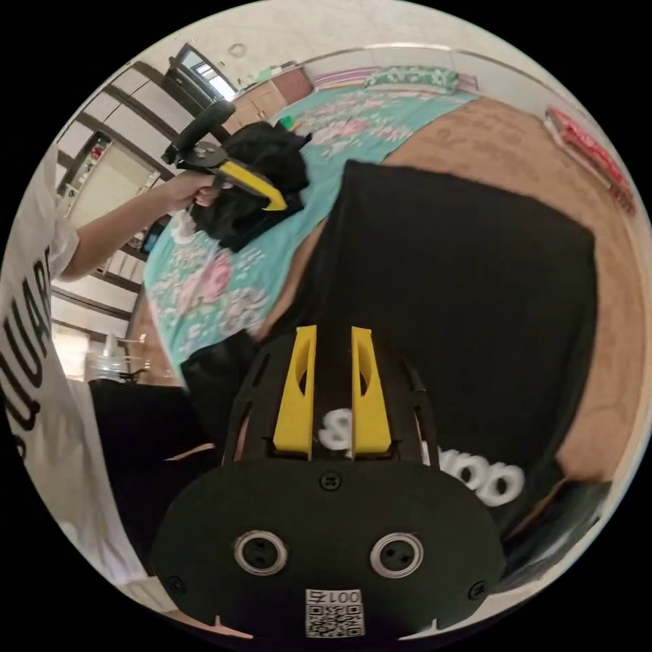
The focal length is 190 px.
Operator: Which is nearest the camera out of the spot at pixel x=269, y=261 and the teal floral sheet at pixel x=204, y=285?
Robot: The spot at pixel x=269, y=261
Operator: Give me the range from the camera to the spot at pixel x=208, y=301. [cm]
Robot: 43.9cm
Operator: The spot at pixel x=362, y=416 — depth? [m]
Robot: 0.069m
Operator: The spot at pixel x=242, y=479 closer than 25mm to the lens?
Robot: Nope
